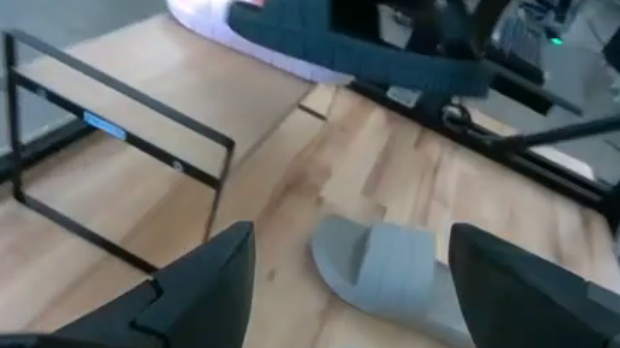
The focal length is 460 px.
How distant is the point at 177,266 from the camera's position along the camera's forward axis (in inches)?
3.14

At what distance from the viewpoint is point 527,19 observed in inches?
49.05

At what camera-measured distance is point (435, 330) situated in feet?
1.449

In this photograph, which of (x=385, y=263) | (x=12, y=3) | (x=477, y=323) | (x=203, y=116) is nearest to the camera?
(x=477, y=323)

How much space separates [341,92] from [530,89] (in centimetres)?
42.8

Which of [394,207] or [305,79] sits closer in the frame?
[305,79]

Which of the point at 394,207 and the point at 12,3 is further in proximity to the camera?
the point at 12,3

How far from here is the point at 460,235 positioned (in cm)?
10.1

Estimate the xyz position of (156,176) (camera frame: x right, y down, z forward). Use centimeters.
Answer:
(-17.1, 0.2, 51.0)

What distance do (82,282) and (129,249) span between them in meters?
0.050

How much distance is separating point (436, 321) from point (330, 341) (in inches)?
4.24

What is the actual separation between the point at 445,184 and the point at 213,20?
15.69 inches

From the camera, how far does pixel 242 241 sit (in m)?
0.093

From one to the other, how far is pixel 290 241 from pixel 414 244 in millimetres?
131

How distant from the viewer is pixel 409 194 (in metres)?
0.629

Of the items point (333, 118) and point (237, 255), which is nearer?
point (237, 255)

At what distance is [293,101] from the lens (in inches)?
17.47

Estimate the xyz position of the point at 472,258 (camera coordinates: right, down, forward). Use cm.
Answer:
(3.3, 1.7, 9.4)

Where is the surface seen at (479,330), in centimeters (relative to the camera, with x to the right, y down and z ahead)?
(3.4, 3.1, 9.2)

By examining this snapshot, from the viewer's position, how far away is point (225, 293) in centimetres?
8.1

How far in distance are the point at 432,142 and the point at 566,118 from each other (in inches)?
14.80

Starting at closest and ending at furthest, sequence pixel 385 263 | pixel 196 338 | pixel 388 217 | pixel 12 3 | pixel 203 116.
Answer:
pixel 196 338, pixel 203 116, pixel 385 263, pixel 388 217, pixel 12 3

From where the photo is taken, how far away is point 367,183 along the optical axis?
619 mm
